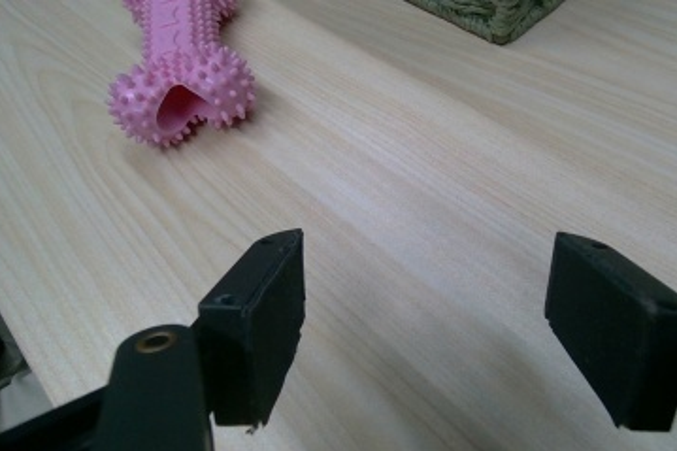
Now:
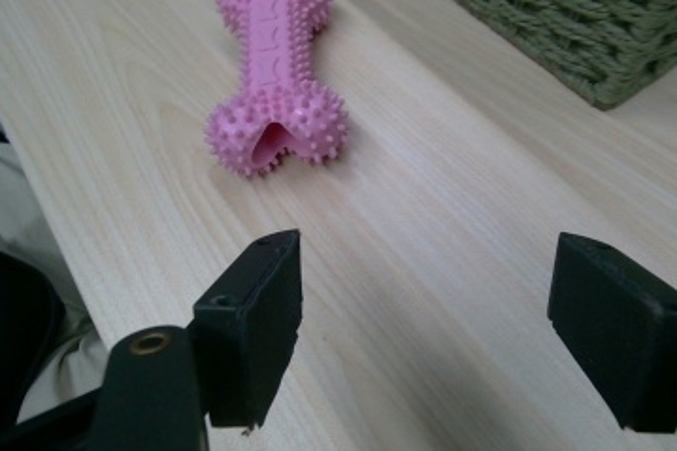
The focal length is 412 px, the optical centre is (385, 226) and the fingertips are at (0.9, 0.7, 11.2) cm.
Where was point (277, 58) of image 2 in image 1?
[178, 31]
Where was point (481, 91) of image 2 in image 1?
[386, 45]
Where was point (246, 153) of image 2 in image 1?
[149, 117]
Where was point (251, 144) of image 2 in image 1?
[154, 107]
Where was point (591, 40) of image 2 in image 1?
out of view
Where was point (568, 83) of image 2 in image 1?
[466, 27]
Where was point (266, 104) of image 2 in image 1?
[167, 69]
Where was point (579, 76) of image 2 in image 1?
[474, 16]
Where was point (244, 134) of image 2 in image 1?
[144, 98]
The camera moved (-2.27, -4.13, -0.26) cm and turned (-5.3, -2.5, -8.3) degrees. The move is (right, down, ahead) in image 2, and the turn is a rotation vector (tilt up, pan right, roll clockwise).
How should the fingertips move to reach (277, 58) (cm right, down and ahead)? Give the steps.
Match in image 1: (178, 31)
Lens distortion: small
Without the rotation = (178, 31) rotated by (5.3, 2.5, 8.3) degrees = (224, -41)
Disparity in y = -41 - 58 = -99 px
Pixels from centre = -41 - 226 = -267 px
Depth = (focal length * move down - pixels from centre * move ahead) / disparity = (412 * (-4.13) - (-267) * (-0.26)) / (-99) = (-1701.56 - 69.42) / (-99) = -1770.98 / (-99) = 17.9 cm
Right of the camera = (x - centre x) * depth / focal length = (277 - 385) * 17.9 / 412 = -4.7 cm
Down from the camera = (y - centre y) * depth / focal length = (58 - 226) * 17.9 / 412 = -7.3 cm
From the fingertips = (right, down, depth) - fingertips = (-4.7, -7.3, 17.9) - (0.9, 0.7, 11.2) = (-5.6, -8.0, 6.7) cm
If I closed now, would that point be between the fingertips? no
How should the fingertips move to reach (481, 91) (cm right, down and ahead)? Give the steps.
Match in image 1: (386, 45)
Lens distortion: small
Without the rotation = (386, 45) rotated by (5.3, 2.5, 8.3) degrees = (435, 1)
Disparity in y = 1 - 91 = -90 px
Pixels from centre = 1 - 226 = -225 px
Depth = (focal length * move down - pixels from centre * move ahead) / disparity = (412 * (-4.13) - (-225) * (-0.26)) / (-90) = (-1701.56 - 58.5) / (-90) = -1760.06 / (-90) = 19.6 cm
Right of the camera = (x - centre x) * depth / focal length = (481 - 385) * 19.6 / 412 = 4.6 cm
Down from the camera = (y - centre y) * depth / focal length = (91 - 226) * 19.6 / 412 = -6.4 cm
From the fingertips = (right, down, depth) - fingertips = (4.6, -6.4, 19.6) - (0.9, 0.7, 11.2) = (3.7, -7.1, 8.4) cm
If I closed now, would that point be between the fingertips? no
